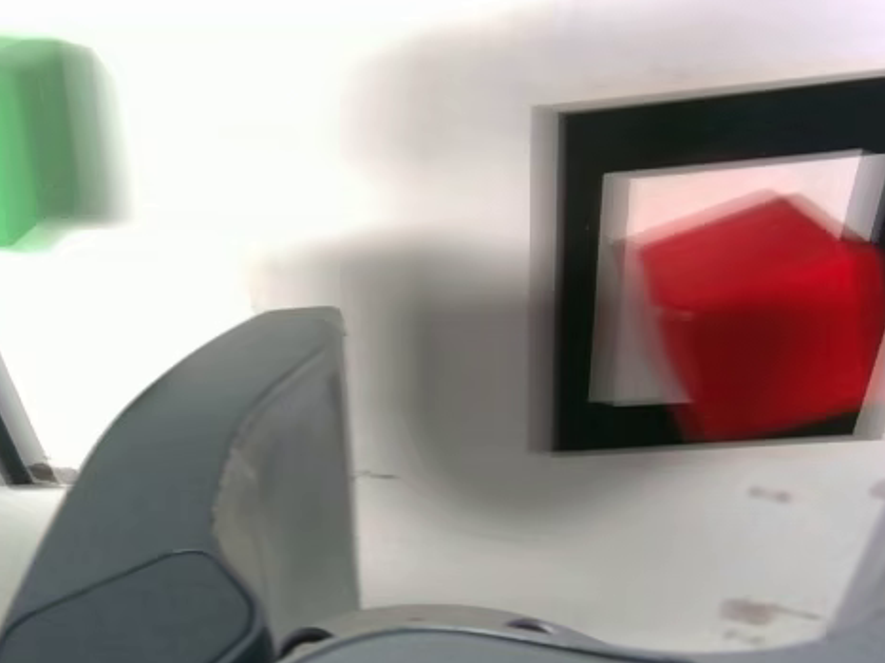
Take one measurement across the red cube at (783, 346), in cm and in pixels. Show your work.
Actual span ~ 5.8 cm
Edges: (741, 205), (807, 424)
Apparent span = sqrt((807 - 741)**2 + (424 - 205)**2) = 229 px
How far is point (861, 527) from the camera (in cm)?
24.0
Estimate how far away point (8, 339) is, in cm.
23.1
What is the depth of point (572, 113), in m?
0.181
